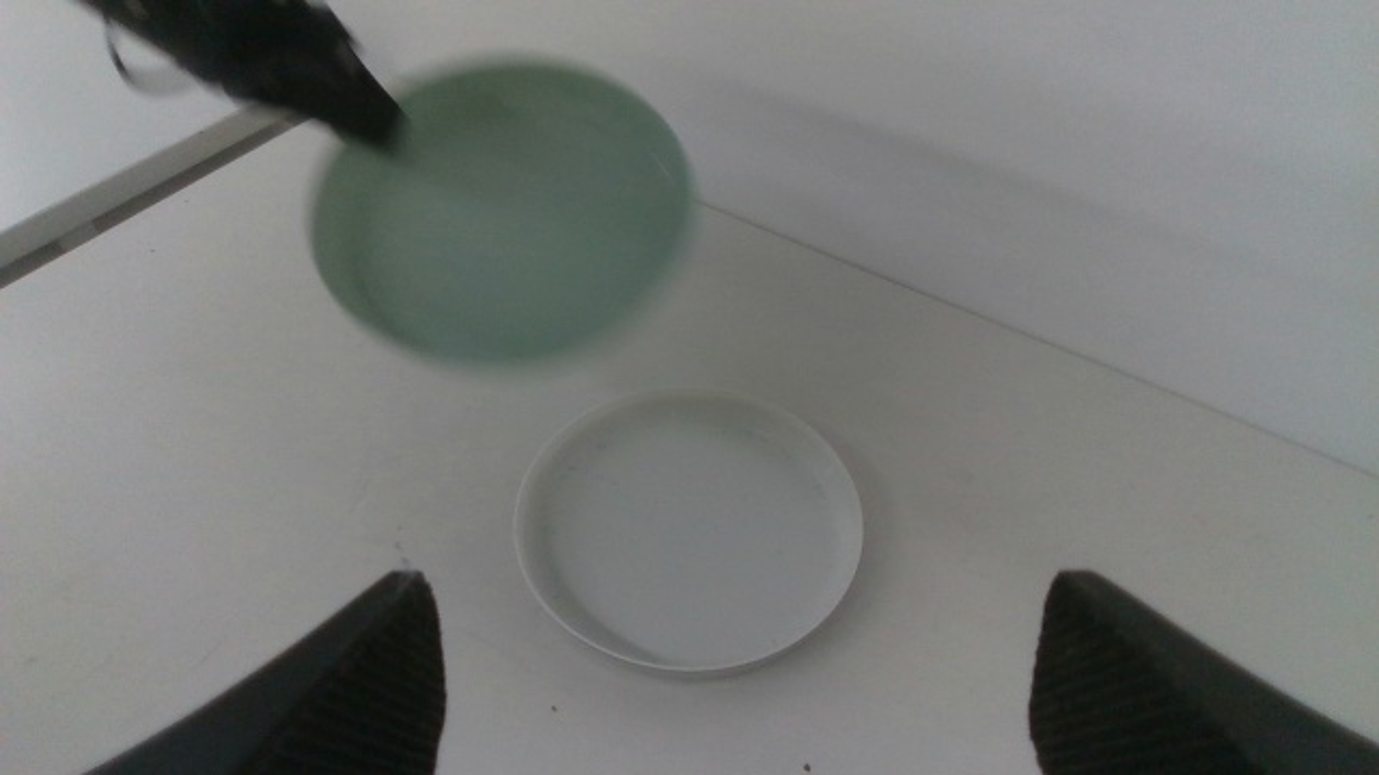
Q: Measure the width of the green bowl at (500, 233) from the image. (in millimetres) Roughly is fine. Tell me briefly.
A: My estimate is 184 mm.
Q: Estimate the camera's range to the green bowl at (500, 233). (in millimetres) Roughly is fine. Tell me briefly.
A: Depth: 493 mm.
